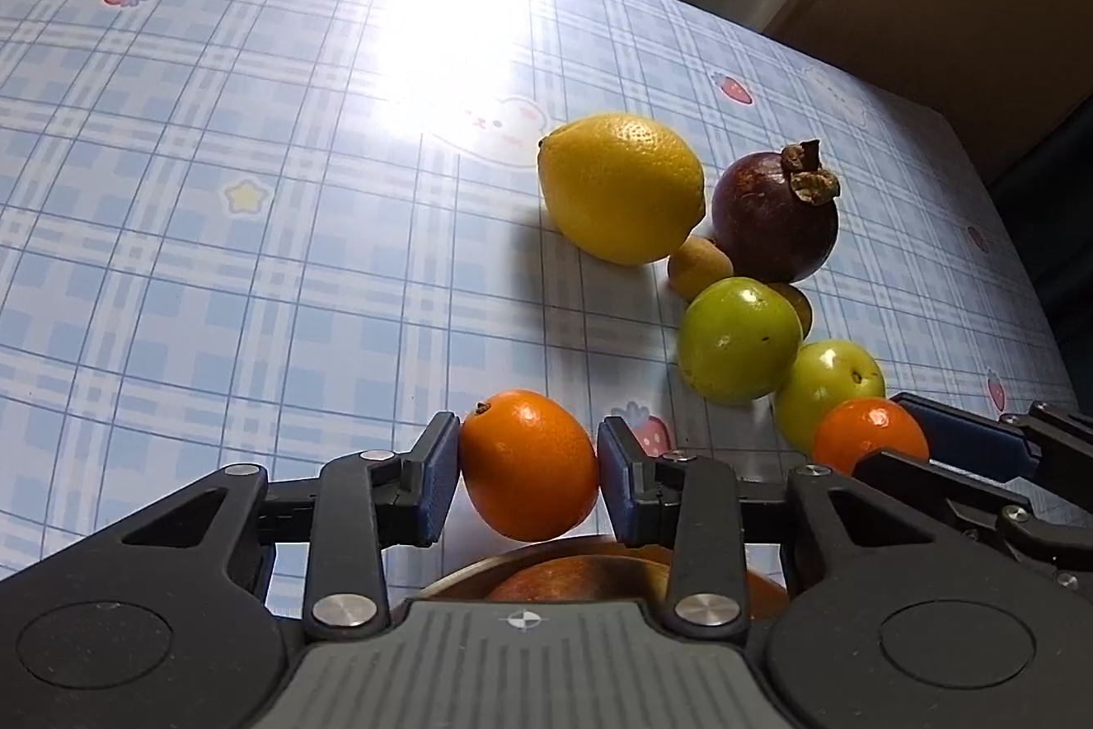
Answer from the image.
0.088 m: is the yellow fruit at 622,183 wider than that? Yes or no?

no

